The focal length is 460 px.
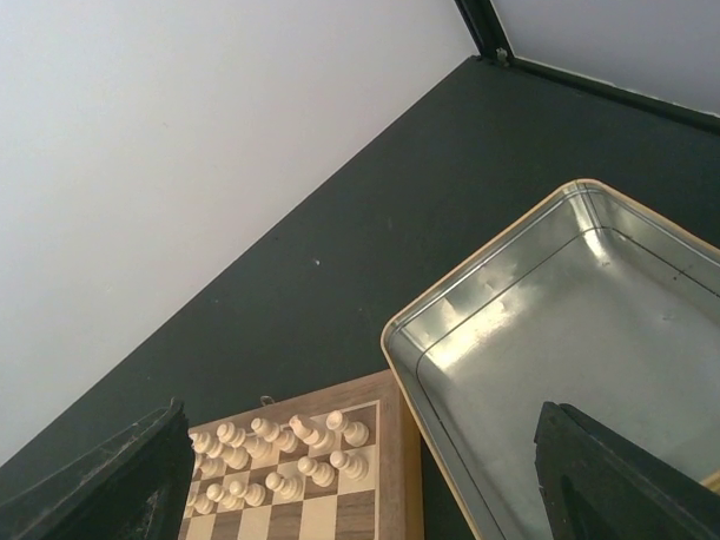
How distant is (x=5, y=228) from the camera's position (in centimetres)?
57.1

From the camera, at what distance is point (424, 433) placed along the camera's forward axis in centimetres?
26.2

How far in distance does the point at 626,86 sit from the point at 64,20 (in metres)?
0.59

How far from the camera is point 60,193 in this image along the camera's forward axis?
57.0 centimetres

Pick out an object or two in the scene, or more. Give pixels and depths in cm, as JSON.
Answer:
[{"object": "tan-rimmed tray", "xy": [449, 294], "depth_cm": 33.7}]

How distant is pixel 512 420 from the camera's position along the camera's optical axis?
30.1 cm

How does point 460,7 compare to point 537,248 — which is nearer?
point 537,248

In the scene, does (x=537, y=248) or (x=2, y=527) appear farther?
(x=537, y=248)

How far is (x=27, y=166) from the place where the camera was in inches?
21.37

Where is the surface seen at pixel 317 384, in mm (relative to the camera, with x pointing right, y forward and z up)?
(-39, 419, -105)

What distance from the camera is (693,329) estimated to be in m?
0.27

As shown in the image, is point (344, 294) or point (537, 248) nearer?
point (537, 248)

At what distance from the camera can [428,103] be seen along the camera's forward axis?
611 mm

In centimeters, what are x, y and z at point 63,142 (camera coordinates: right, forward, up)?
(-35.6, 54.0, 15.3)

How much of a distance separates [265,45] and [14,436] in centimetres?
74.1

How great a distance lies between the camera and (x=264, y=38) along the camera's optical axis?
1.799 feet

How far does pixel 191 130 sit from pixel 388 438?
0.46 metres

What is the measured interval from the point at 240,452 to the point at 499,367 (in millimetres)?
219
